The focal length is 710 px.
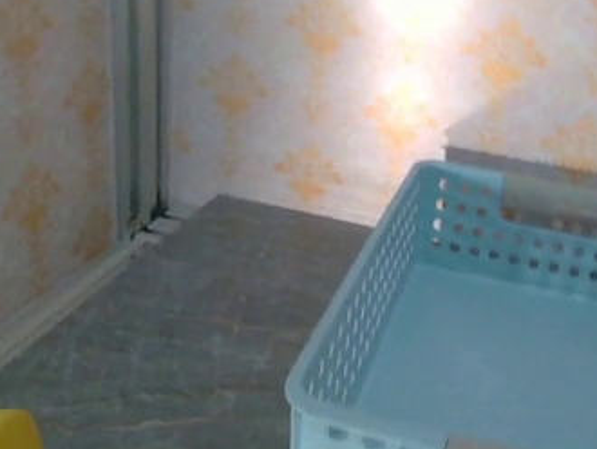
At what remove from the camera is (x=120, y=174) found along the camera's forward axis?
0.619m

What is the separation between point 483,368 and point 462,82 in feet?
0.729

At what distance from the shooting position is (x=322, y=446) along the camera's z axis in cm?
27.5

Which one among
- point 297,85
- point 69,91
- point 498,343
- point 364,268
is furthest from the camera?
point 297,85

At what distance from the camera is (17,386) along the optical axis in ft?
1.313

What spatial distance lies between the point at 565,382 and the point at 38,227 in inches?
15.10

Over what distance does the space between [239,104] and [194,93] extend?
0.042 meters

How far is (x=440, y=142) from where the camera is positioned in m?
0.554

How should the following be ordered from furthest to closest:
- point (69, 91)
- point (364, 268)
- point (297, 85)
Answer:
point (297, 85), point (69, 91), point (364, 268)

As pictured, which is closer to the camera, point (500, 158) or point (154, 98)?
point (500, 158)

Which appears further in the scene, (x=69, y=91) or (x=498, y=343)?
(x=69, y=91)

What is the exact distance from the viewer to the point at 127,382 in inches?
16.02

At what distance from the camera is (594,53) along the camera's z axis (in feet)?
1.603

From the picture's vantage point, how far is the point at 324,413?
0.874 feet

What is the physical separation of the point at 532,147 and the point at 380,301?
195 millimetres

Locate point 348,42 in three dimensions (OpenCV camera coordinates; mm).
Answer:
(39, -142, 549)

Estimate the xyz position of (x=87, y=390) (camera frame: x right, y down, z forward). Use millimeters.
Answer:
(-111, 87, 399)

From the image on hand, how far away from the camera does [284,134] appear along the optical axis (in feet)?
1.964

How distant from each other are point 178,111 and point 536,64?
0.303m

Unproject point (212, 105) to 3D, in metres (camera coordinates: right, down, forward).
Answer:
(-0.072, -0.101, 0.611)

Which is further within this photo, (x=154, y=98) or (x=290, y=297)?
(x=154, y=98)

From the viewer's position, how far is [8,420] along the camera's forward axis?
0.310ft

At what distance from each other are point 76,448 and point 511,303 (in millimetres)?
292
